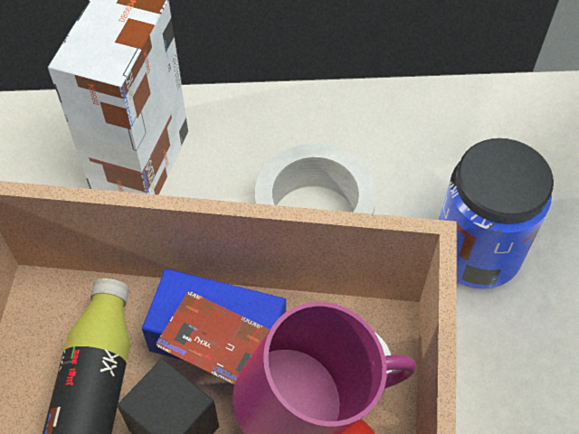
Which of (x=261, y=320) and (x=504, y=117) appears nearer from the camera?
(x=261, y=320)

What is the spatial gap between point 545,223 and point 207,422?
0.362m

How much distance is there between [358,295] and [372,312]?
0.062 feet

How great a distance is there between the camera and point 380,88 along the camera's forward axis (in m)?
0.890

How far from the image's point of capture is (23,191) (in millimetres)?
679

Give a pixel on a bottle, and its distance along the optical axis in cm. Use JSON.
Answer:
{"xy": [92, 365], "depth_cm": 67.6}

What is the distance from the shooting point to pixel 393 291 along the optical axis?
749 millimetres

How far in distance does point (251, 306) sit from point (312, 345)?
0.083 metres

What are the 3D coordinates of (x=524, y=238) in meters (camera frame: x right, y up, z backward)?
(0.187, -0.017, -0.698)

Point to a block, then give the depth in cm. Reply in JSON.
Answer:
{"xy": [167, 404], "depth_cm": 64.6}

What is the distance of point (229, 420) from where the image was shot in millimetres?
705

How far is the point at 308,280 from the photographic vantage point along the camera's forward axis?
0.748 meters

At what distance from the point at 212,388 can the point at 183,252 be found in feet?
0.374

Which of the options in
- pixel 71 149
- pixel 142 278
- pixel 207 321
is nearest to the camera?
pixel 207 321

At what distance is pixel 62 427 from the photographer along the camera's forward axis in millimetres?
650

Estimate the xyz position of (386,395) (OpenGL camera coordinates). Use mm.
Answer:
(79, -146, -717)

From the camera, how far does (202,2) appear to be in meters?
1.212

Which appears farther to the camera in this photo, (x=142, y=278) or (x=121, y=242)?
(x=142, y=278)

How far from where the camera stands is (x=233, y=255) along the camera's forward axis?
0.723 meters
